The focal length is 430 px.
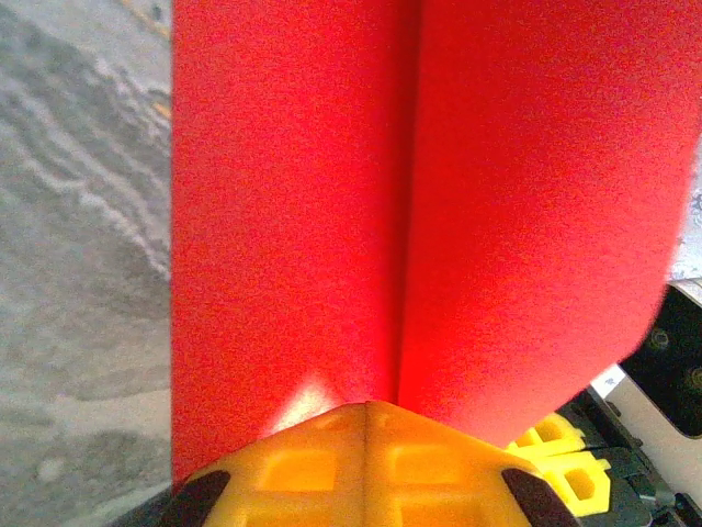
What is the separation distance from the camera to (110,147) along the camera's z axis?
3.7 centimetres

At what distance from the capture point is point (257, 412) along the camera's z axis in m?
0.068

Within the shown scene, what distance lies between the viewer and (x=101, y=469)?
0.050 metres

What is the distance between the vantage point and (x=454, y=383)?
0.095 meters

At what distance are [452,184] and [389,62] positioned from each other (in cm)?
2.4

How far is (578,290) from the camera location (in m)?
0.083

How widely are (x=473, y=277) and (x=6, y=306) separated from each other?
71 mm

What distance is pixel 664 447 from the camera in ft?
0.551

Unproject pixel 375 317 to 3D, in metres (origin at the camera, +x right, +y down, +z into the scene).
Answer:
(0.004, 0.010, 0.083)

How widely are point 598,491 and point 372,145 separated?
0.140 m

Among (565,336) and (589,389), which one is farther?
(589,389)

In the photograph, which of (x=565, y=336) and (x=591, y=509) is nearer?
(x=565, y=336)

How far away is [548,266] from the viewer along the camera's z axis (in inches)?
3.19

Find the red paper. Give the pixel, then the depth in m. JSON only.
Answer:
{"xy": [306, 199], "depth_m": 0.061}

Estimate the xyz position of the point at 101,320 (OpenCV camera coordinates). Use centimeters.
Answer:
(-2.6, 0.6, 4.3)

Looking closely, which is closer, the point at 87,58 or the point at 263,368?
the point at 87,58

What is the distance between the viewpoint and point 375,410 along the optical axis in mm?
83

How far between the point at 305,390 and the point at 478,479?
0.031m
